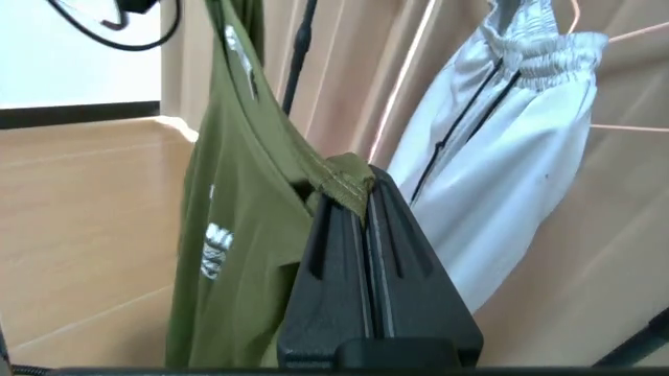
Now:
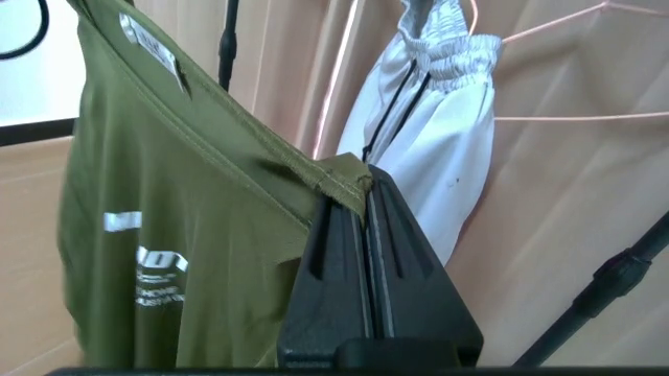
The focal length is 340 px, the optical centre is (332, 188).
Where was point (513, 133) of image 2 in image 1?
[594, 141]
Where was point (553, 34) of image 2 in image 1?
[654, 39]
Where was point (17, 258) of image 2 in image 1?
[89, 223]
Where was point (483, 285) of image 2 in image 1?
[540, 297]
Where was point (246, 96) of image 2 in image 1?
[311, 89]
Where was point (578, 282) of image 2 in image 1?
[653, 305]
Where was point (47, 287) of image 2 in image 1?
[112, 253]
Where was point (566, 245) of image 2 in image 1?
[642, 264]
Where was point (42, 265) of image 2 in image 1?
[109, 232]
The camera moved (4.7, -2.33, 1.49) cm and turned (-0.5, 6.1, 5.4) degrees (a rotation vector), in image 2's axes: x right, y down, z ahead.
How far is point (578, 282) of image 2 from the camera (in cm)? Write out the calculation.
Same point in image 1: (653, 305)
Lens distortion: too large to triangulate
Depth ≈ 55.5 cm
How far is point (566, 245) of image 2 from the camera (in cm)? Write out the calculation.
Same point in image 1: (642, 264)
Lens distortion: too large to triangulate
Depth ≈ 54.3 cm
